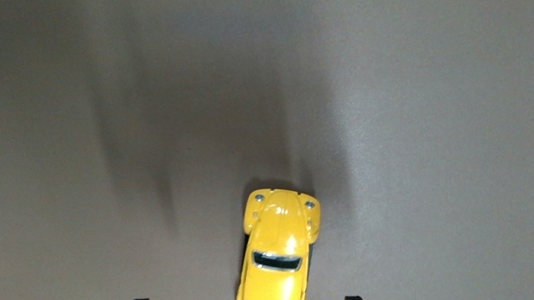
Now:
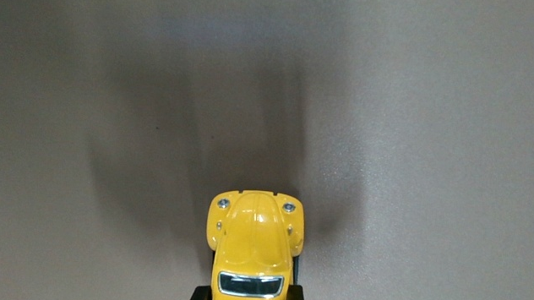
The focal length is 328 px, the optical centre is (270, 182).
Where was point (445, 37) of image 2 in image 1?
[406, 61]
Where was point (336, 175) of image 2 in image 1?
[331, 173]
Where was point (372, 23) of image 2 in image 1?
[348, 55]
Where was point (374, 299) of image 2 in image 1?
[371, 270]
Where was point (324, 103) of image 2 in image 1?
[317, 118]
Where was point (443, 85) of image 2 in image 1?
[408, 97]
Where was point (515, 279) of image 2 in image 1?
[482, 245]
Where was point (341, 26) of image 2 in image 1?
[325, 59]
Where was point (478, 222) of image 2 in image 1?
[448, 202]
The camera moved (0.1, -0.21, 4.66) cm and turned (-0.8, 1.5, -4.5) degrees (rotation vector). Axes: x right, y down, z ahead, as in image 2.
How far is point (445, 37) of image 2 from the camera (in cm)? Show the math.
In image 1: (406, 61)
Lens distortion: small
With the camera's turn undone = (406, 61) rotated by (0.8, -1.5, 4.5) degrees = (406, 68)
Shift in x = 406 - 445 = -39 px
Pixels from centre = 406 - 270 = 136 px
Depth = (focal length * move right - pixels from centre * move ahead) / shift = (328 * 0.1 - 136 * 4.66) / (-39) = (32.8 - 633.76) / (-39) = -600.96 / (-39) = 15.4 cm
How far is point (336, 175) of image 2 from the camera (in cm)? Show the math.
In image 1: (331, 173)
Lens distortion: small
With the camera's turn undone = (331, 173) rotated by (0.8, -1.5, 4.5) degrees = (323, 173)
Shift in x = 323 - 336 = -13 px
Pixels from centre = 323 - 270 = 53 px
Depth = (focal length * move right - pixels from centre * move ahead) / shift = (328 * 0.1 - 53 * 4.66) / (-13) = (32.8 - 246.98) / (-13) = -214.18 / (-13) = 16.5 cm
